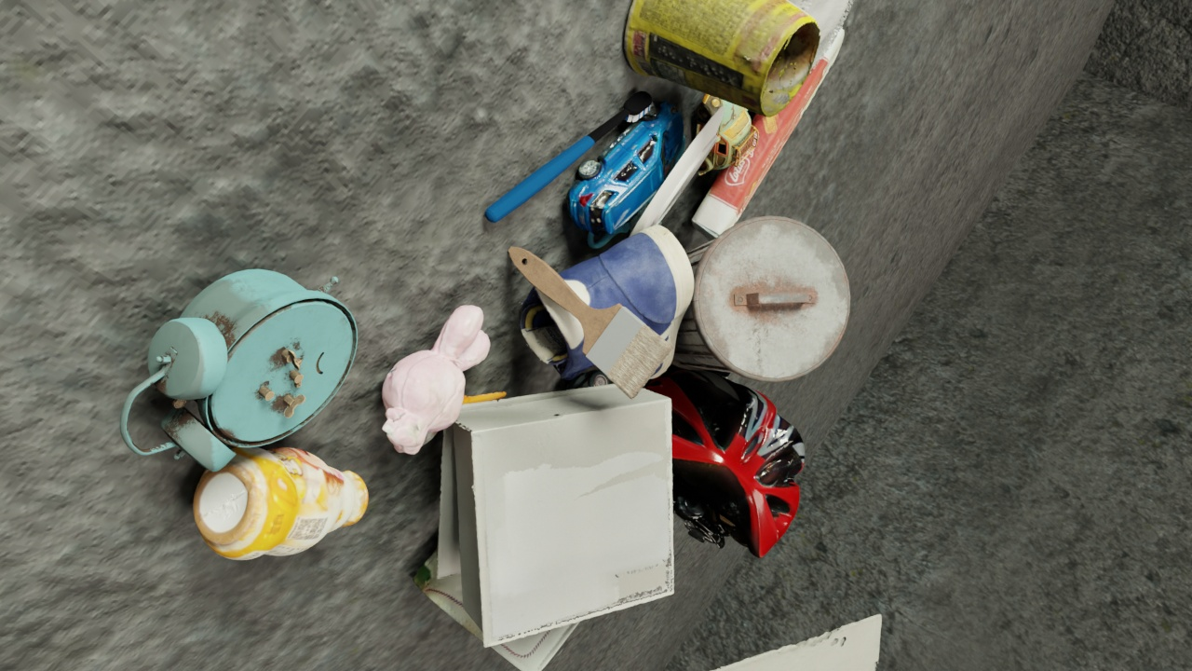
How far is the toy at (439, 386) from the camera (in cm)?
58.6
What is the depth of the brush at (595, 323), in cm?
59.0
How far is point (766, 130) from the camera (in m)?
0.807
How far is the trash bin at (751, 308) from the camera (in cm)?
75.4
